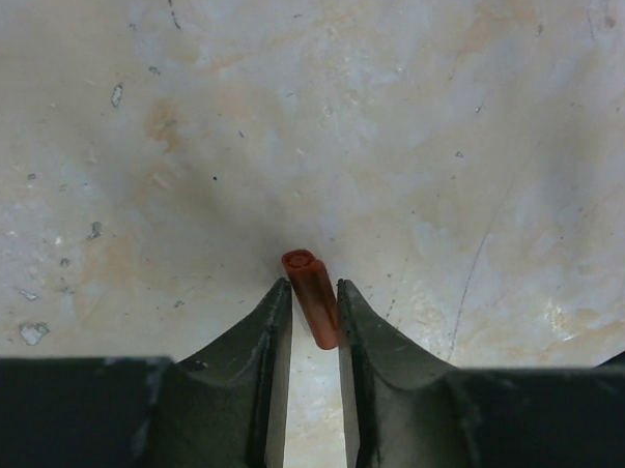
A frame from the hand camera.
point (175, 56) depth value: 11.7 cm
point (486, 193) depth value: 16.2 cm
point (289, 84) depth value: 12.8 cm
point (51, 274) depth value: 13.0 cm
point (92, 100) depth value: 11.5 cm
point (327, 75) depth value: 13.0 cm
